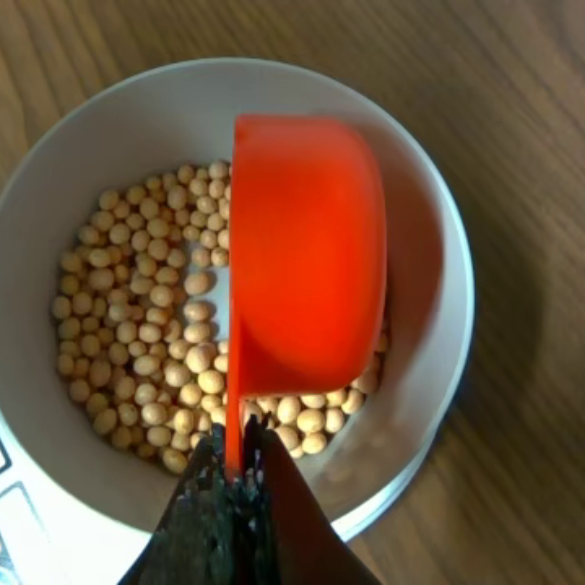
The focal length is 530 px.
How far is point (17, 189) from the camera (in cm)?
13.7
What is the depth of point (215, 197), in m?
0.17
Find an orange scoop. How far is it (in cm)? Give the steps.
Position in the image: (306, 236)
Endpoints: (230, 294), (383, 297)
Span in pixels = √((383 - 230)² + (297 - 294)²) = 153 px
Real span ≈ 3.0 cm
Distance = focal length · real span / span in pixels = 530 · 3.0 / 153 = 10.4 cm
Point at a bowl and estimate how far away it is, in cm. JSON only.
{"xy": [155, 124], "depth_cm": 15.1}
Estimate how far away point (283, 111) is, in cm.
14.1
